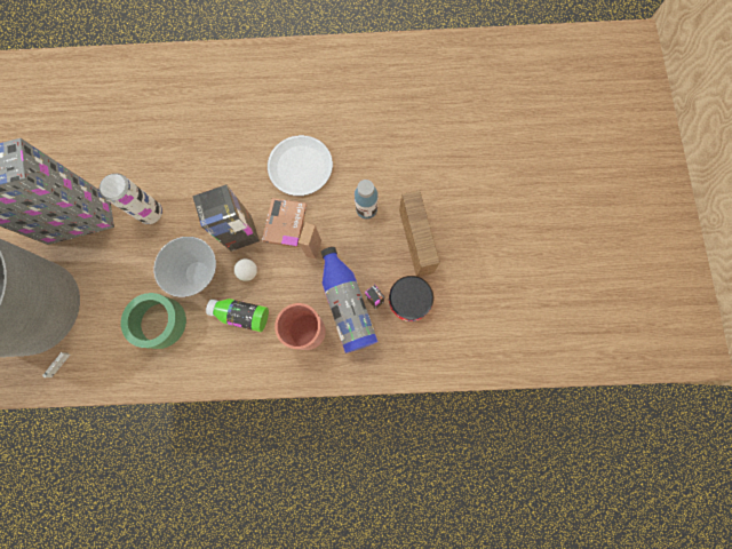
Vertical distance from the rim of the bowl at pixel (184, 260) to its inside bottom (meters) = 0.057 meters
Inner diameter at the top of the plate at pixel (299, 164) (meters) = 0.127 meters
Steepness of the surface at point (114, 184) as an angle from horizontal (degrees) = 0°
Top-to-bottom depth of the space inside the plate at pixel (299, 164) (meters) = 0.011 meters
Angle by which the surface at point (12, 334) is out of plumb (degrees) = 4°
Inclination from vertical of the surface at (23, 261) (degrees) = 4°
